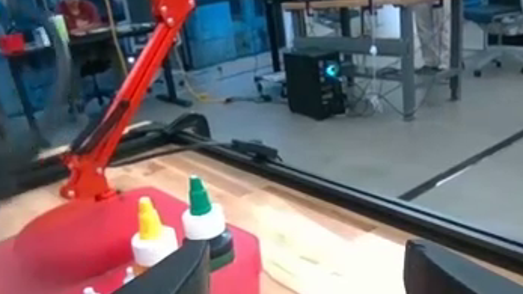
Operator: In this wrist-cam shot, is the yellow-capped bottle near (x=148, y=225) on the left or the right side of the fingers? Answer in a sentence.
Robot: The lateral correction needed for the yellow-capped bottle near (x=148, y=225) is to the left.
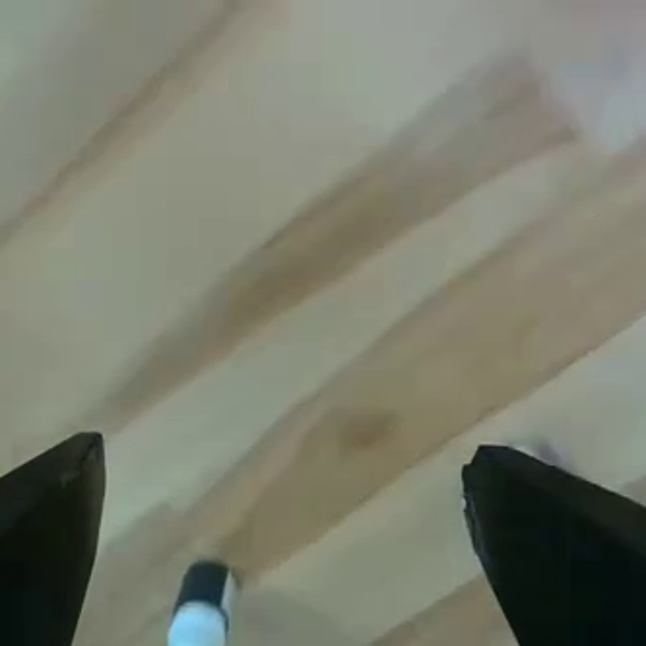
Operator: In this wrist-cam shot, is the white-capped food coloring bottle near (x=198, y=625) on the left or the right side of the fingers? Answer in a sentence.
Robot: The lateral correction needed for the white-capped food coloring bottle near (x=198, y=625) is to the left.
